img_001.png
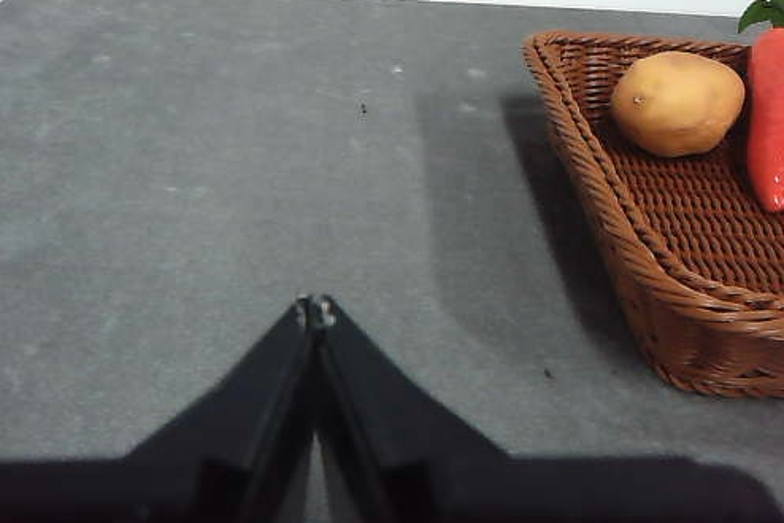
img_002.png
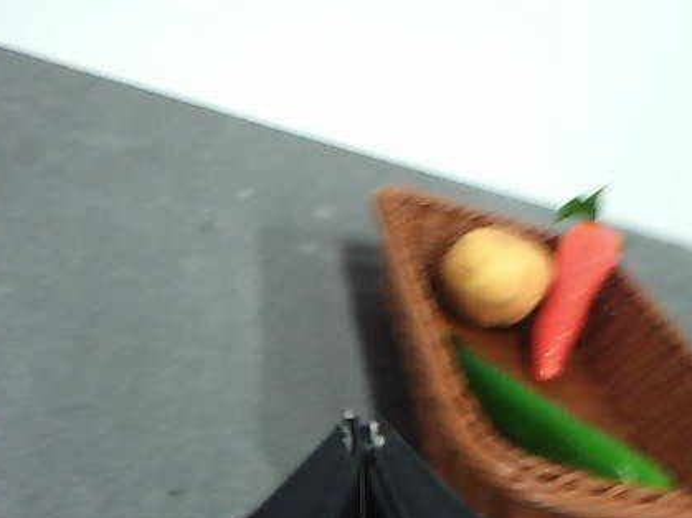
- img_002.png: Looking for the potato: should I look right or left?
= right
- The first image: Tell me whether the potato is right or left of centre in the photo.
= right
